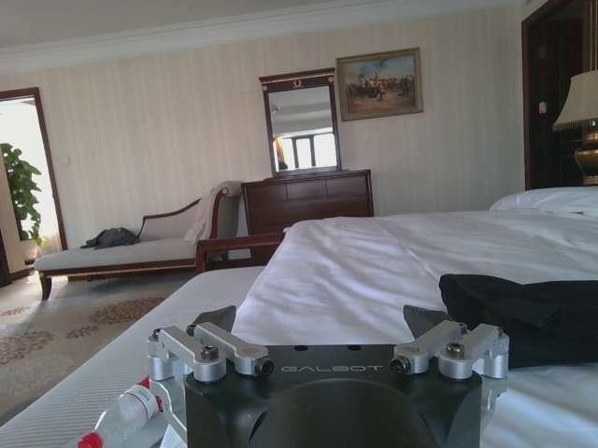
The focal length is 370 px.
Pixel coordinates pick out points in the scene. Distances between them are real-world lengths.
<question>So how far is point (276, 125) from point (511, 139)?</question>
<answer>2.34 m</answer>
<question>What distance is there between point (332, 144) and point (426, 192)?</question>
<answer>1.08 m</answer>
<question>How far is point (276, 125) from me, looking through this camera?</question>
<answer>3.70 m</answer>
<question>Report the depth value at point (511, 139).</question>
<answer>3.61 m</answer>
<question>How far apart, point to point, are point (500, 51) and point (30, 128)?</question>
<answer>5.06 m</answer>
